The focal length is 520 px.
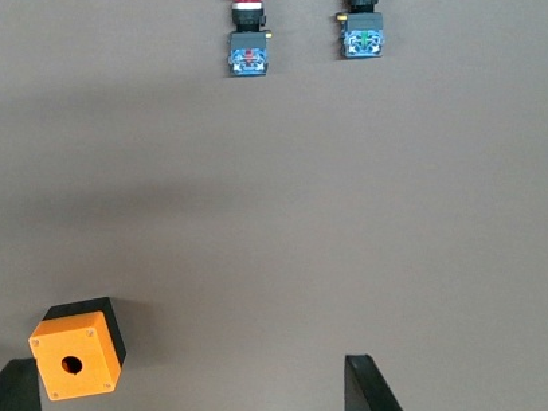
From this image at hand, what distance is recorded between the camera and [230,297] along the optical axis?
58.0 cm

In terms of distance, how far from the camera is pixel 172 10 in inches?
18.79

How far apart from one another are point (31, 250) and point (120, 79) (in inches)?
8.40

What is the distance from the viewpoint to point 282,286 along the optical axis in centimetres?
58.0

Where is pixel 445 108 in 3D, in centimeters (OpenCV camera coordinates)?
(16.8, -9.7, 52.5)

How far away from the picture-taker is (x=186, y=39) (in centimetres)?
48.8

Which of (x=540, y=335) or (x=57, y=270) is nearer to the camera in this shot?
(x=57, y=270)

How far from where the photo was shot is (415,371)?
2.051ft

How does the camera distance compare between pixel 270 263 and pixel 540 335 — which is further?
pixel 540 335

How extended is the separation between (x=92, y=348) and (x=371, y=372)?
17.62 inches

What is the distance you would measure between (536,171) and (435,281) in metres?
0.15

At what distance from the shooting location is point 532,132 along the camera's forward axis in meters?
0.54

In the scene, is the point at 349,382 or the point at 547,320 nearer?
the point at 349,382

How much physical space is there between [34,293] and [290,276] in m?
0.29

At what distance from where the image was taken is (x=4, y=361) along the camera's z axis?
59.0 centimetres

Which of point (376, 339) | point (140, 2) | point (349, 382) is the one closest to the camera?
point (349, 382)

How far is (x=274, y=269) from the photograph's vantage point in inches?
22.53

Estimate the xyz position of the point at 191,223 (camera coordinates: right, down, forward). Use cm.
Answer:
(-8.8, 1.9, 54.9)

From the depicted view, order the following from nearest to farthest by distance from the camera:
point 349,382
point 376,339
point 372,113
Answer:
1. point 349,382
2. point 372,113
3. point 376,339

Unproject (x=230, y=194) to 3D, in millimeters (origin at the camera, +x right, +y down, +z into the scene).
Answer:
(-46, -12, 541)

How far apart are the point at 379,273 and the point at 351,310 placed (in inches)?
2.12

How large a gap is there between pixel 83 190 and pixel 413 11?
14.62 inches

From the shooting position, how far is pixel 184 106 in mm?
508
